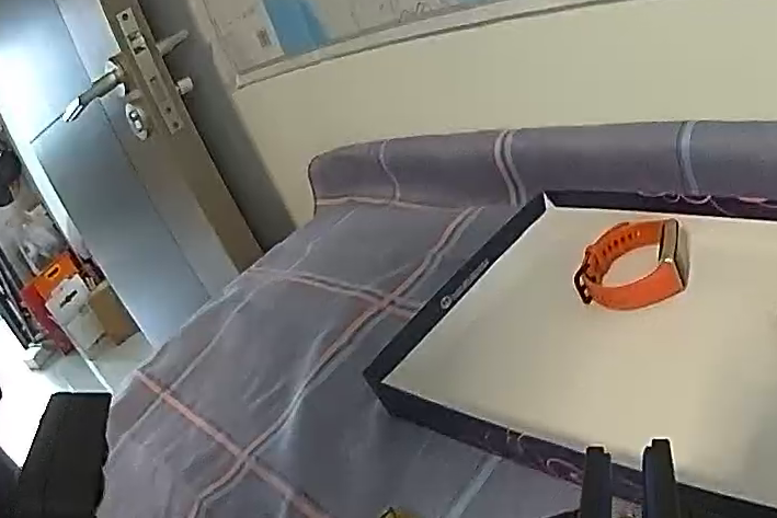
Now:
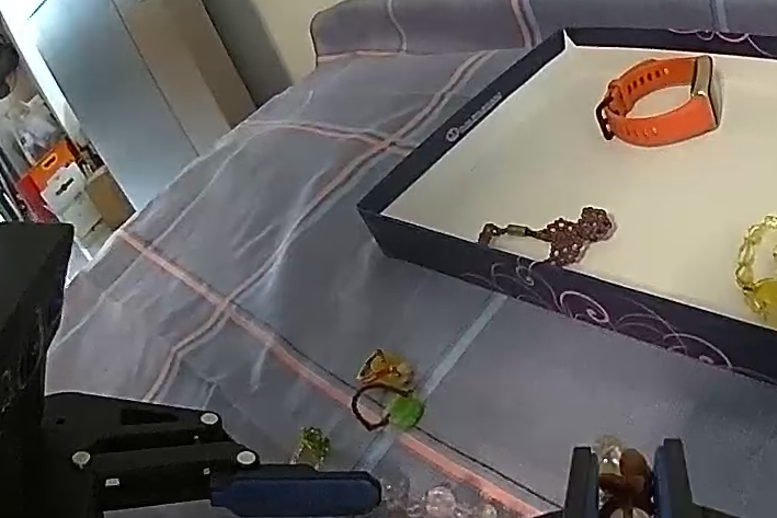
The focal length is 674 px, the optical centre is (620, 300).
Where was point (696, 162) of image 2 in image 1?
[665, 324]
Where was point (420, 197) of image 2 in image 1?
[418, 361]
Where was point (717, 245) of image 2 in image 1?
[682, 406]
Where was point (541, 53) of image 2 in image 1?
[525, 216]
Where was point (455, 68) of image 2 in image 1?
[445, 226]
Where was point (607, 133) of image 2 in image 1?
[585, 298]
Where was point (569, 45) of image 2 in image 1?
[549, 207]
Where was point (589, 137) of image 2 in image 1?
[568, 301]
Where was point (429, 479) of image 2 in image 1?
out of view
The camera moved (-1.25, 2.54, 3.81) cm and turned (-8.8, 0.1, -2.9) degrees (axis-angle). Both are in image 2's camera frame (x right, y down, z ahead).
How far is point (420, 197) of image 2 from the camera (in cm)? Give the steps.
In image 1: (418, 361)
Lens distortion: too large to triangulate
Estimated depth ≈ 33.8 cm
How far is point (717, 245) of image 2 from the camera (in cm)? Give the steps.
In image 1: (682, 406)
Lens distortion: small
Without the rotation = (682, 406) rotated by (8.8, -0.1, 2.9) degrees = (677, 305)
Shift in y = 305 - 245 = 60 px
Pixels from centre = 305 - 300 = 5 px
Depth = (focal length × move down - pixels from centre × move ahead) / shift = (674 × 2.54 - 5 × 3.81) / 60 = (1711.96 - 19.05) / 60 = 1692.91 / 60 = 28.2 cm
